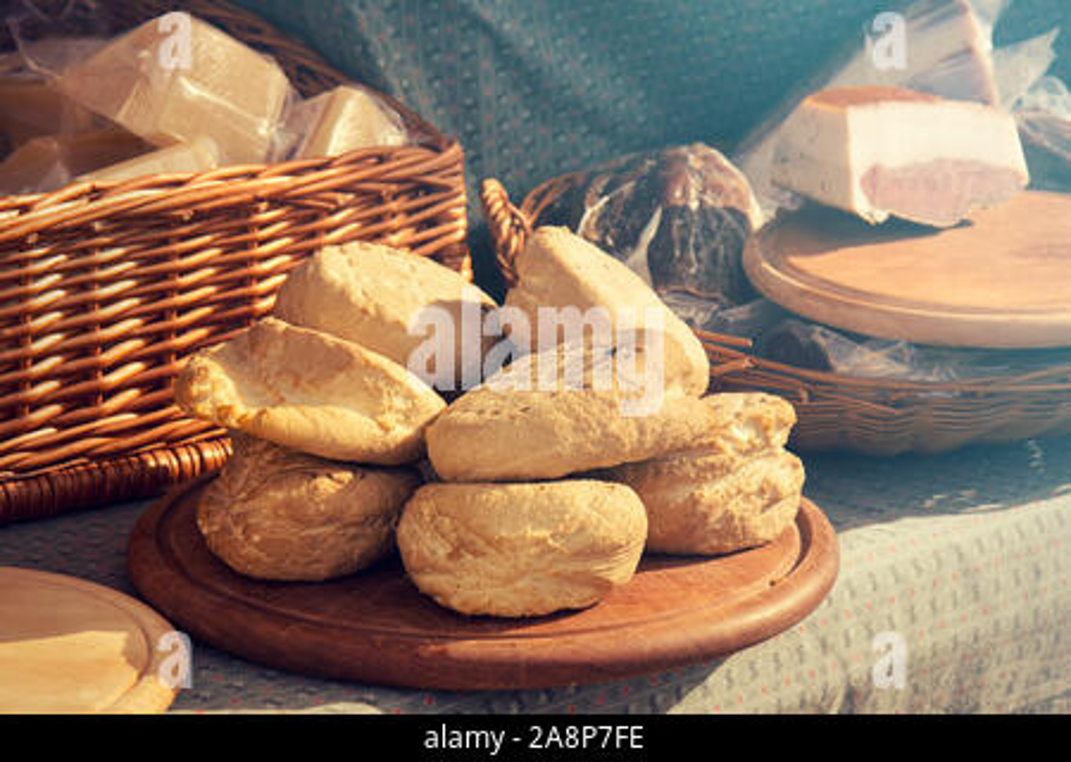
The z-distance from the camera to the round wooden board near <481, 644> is 28.3in.
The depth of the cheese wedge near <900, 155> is 40.4in.
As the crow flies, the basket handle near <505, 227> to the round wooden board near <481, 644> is 14.1in.
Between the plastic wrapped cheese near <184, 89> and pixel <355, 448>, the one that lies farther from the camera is the plastic wrapped cheese near <184, 89>.
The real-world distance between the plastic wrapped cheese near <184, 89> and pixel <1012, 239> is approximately 19.0in.
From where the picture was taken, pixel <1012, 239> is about 40.2in away.
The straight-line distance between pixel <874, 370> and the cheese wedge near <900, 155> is 6.3in.
